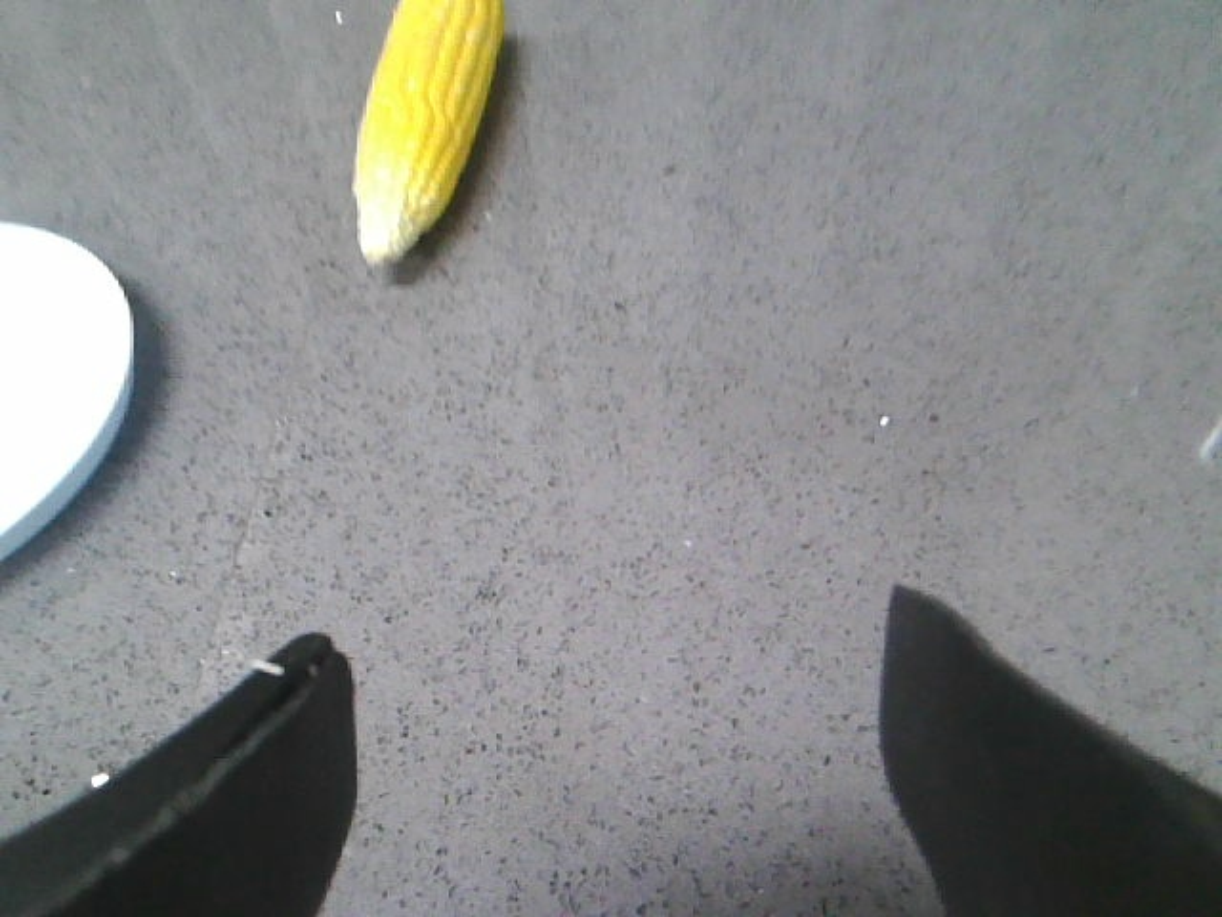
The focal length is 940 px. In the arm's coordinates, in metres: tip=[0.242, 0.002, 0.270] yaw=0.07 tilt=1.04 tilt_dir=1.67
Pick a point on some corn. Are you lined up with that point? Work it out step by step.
Corn: at (426, 100)
Going straight down, the gripper lands: below the image
Error right in the image ≈ -0.083 m
Error up in the image ≈ 0.311 m
Image right, in the arm's axes = (cos(yaw), sin(yaw)) = (cos(0.07), sin(0.07)) = (0.998, 0.070)
Image up, in the arm's axes = (-sin(yaw), cos(yaw)) = (-0.070, 0.998)
Move = error right × image right + error up × image up = -0.083 × (0.998, 0.070) + 0.311 × (-0.070, 0.998) = (-0.105, 0.305) m
Goal = tip + move = (0.242, 0.002) + (-0.105, 0.305) = (0.137, 0.307) m
Length of the move = √((-0.105)² + 0.305²) = 0.323 m
Lined up (within 0.02 m)? 0.323 ≥ 0.02, so no
